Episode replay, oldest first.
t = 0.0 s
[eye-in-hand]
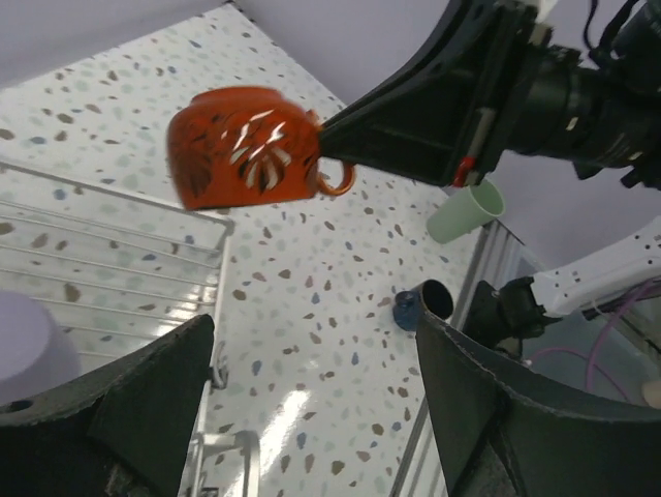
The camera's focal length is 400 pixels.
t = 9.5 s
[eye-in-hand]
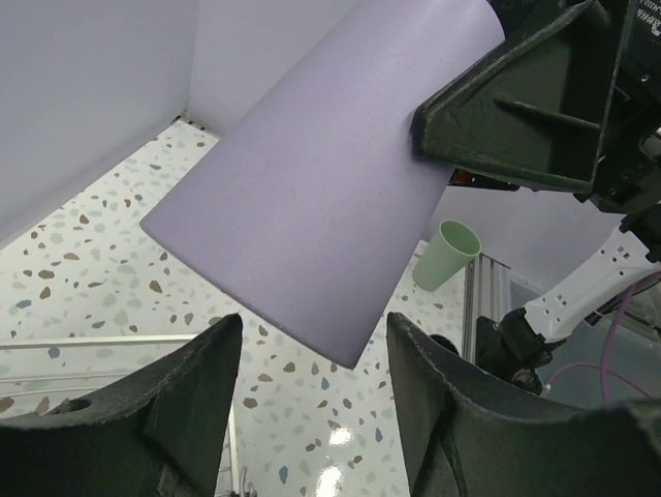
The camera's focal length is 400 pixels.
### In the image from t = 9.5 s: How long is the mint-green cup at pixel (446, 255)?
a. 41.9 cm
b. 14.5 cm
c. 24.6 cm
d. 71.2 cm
b. 14.5 cm

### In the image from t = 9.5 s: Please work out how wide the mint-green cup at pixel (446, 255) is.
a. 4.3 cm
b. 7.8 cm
b. 7.8 cm

